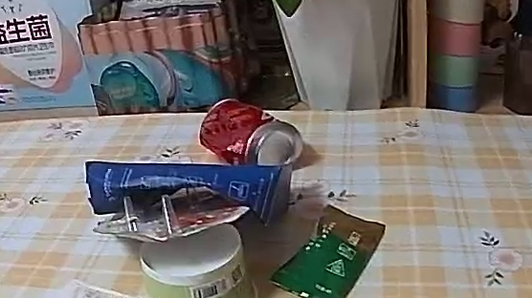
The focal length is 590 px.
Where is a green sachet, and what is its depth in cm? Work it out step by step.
Location: (328, 265)
Opposite edges: (308, 241), (361, 274)
Size in pixels = √((361 - 308)² + (274 - 241)²) = 62 px
Physical size ≈ 4.8 cm
Distance from the camera = focal length · physical size / size in pixels = 590 · 4.8 / 62 = 45.7 cm
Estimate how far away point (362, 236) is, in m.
0.466
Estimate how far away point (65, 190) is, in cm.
62.4
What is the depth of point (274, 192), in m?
0.423
